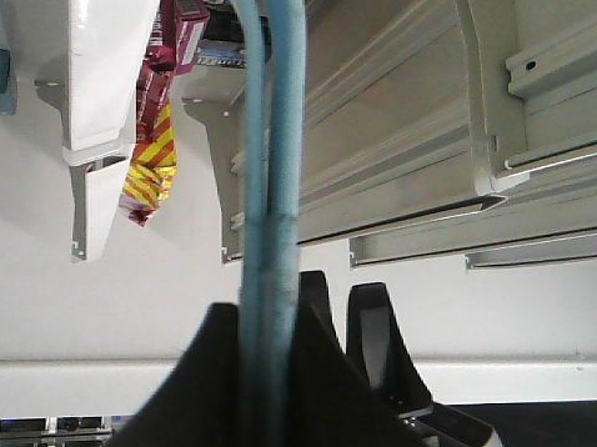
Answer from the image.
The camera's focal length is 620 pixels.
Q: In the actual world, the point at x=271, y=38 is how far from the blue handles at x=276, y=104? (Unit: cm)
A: Around 1.1 cm, point to point.
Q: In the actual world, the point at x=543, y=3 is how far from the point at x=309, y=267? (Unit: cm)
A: Around 105.6 cm, point to point.
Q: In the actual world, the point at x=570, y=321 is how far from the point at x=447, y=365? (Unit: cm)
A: Around 39.5 cm, point to point.
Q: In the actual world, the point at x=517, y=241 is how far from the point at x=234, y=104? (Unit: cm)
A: Around 64.5 cm, point to point.
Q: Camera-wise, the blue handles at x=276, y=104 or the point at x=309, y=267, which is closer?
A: The blue handles at x=276, y=104 sits closer.
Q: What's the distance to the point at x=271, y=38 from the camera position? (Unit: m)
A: 0.100 m, roughly.
